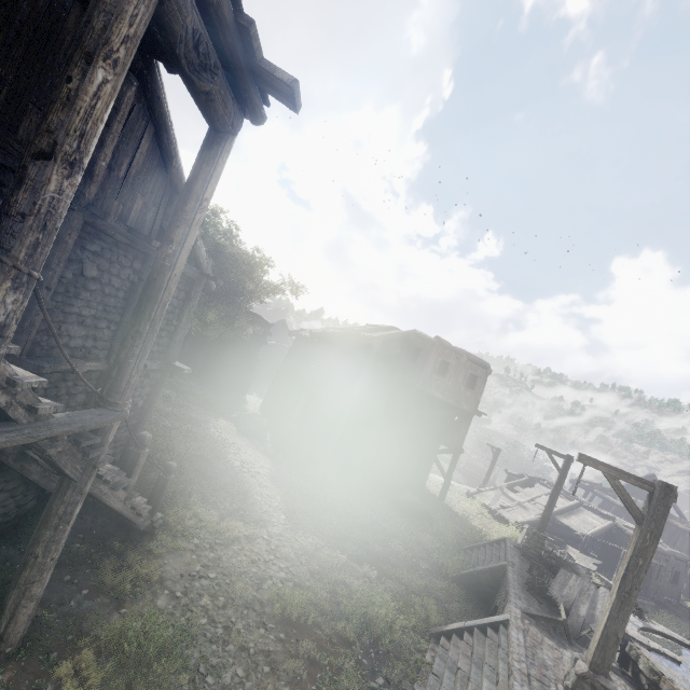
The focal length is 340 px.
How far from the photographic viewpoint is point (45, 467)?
6.48m

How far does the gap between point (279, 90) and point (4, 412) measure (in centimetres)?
523

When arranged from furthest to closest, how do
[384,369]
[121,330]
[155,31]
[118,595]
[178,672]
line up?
[384,369] > [121,330] > [118,595] > [178,672] > [155,31]

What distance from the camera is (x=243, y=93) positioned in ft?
17.0

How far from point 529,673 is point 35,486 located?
11306 millimetres

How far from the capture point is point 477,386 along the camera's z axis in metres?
21.3

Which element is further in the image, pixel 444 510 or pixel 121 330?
pixel 444 510

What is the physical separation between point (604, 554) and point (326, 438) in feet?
67.7

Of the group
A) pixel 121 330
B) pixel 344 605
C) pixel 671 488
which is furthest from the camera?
pixel 344 605

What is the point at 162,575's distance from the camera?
7688 millimetres

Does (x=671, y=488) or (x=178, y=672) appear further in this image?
(x=671, y=488)

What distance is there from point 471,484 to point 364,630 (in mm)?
48537

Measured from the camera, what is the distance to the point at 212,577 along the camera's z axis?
8.20 m

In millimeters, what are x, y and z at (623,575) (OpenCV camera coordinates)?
(5055, 4175, 6258)

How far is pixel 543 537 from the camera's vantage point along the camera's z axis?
48.4 feet

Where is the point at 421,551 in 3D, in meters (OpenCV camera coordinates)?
(3.18, 8.63, 14.42)

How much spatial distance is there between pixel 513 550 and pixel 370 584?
773 centimetres

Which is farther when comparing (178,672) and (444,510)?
(444,510)

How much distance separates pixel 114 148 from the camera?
6.16m

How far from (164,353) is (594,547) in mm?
35373

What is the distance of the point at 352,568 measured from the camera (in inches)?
440

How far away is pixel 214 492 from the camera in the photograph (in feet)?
38.8

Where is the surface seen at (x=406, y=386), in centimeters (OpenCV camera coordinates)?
(395, 264, 2197)
